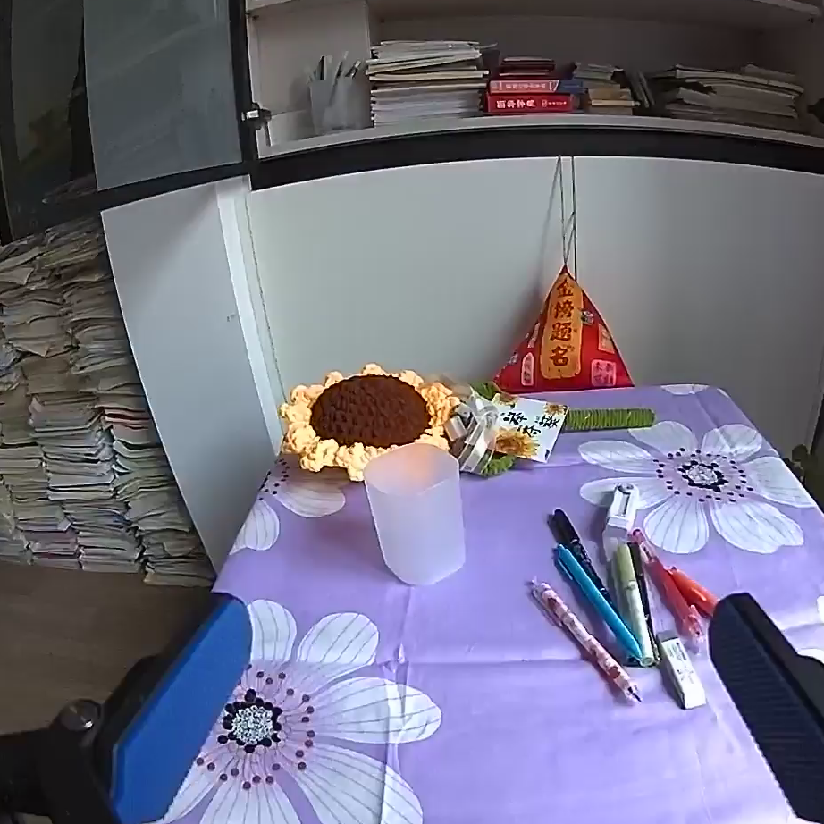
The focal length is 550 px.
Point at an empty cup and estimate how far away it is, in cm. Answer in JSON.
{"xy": [414, 519], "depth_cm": 40.8}
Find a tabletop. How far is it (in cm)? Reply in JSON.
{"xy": [484, 822], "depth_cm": 26.3}
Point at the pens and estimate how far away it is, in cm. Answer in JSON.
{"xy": [629, 600], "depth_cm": 39.7}
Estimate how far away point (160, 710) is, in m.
0.069
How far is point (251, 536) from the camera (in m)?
0.504
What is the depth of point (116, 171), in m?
0.643
